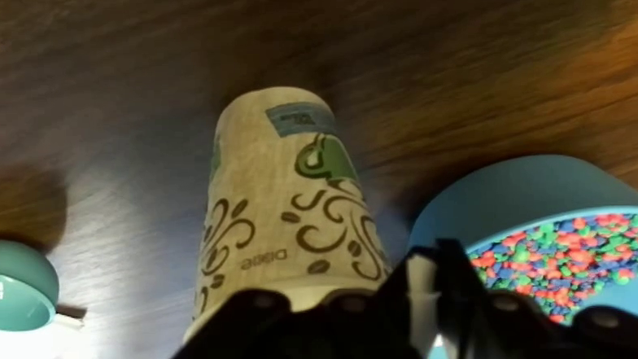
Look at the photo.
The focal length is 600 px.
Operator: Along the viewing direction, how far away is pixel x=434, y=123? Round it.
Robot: 31 centimeters
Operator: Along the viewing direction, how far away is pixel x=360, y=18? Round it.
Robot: 25 centimeters
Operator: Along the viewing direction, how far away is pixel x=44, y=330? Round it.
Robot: 40 centimeters
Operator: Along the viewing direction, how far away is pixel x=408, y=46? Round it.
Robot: 27 centimeters
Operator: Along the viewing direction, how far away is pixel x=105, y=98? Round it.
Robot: 27 centimeters
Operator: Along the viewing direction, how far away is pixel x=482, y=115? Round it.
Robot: 31 centimeters
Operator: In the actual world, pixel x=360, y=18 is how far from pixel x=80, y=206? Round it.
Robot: 18 centimeters
